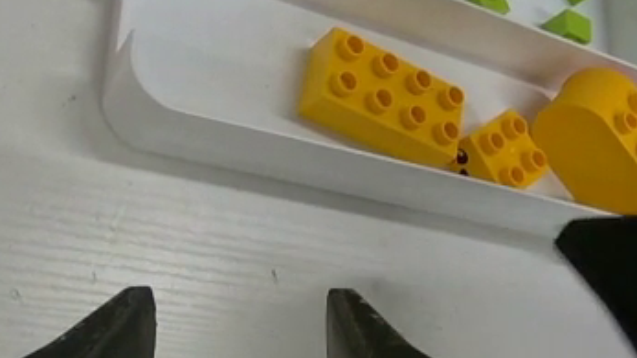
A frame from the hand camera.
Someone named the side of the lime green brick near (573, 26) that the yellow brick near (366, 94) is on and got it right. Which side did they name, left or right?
left
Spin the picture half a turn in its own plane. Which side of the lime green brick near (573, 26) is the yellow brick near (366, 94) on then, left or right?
right
